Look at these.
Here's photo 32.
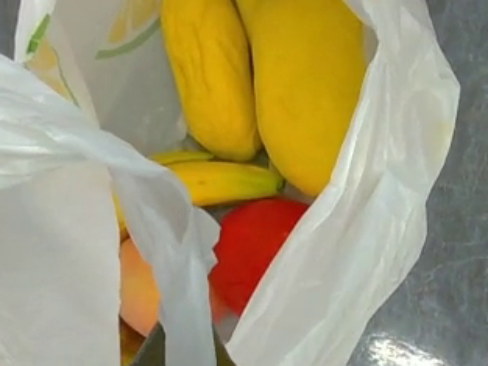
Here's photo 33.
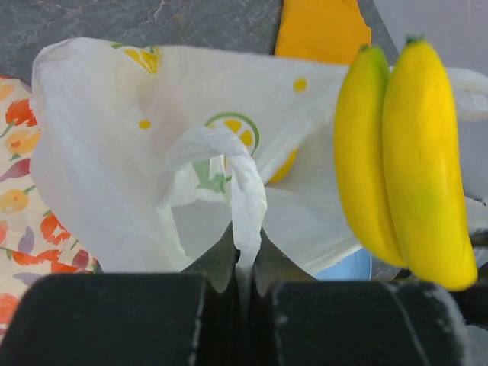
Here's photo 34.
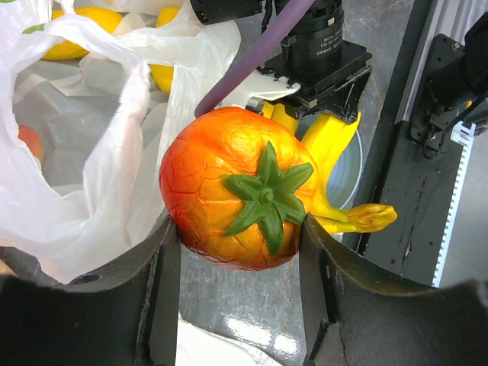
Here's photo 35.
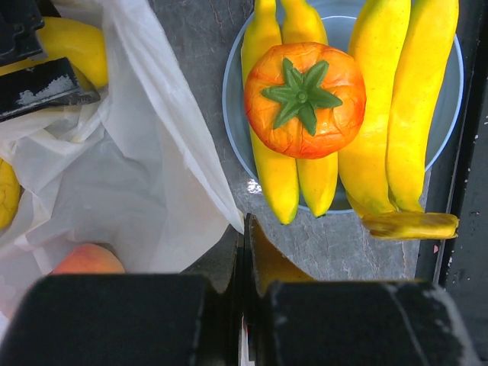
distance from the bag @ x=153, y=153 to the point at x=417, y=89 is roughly 22 cm
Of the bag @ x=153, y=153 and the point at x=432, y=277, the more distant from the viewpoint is the point at x=432, y=277.
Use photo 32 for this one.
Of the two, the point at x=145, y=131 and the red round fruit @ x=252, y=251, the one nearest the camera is the red round fruit @ x=252, y=251.
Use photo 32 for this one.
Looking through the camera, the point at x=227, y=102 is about 37 cm away.
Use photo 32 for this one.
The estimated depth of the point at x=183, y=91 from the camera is 39 cm.
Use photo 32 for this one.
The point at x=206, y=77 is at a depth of 37 cm.
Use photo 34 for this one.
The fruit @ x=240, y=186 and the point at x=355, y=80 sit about 24 cm from each other.
